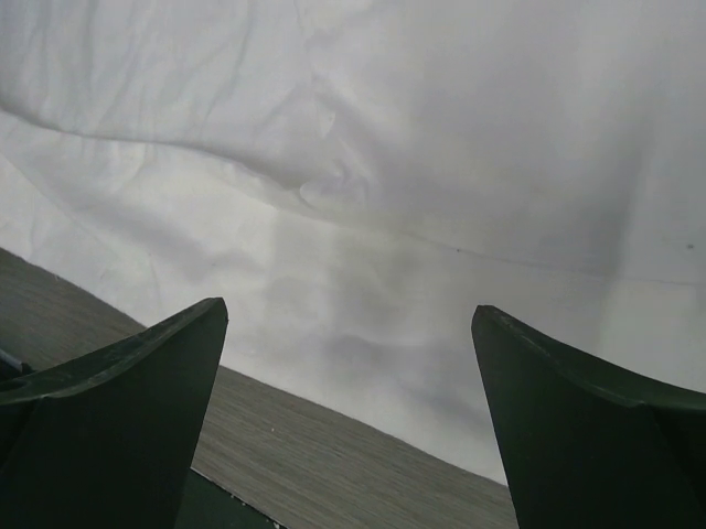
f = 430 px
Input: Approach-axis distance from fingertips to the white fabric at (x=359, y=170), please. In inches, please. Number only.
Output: 3
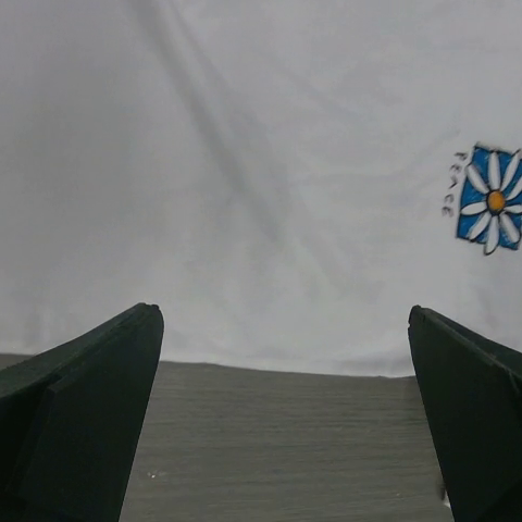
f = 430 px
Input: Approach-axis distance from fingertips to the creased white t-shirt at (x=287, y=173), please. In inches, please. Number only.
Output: 6
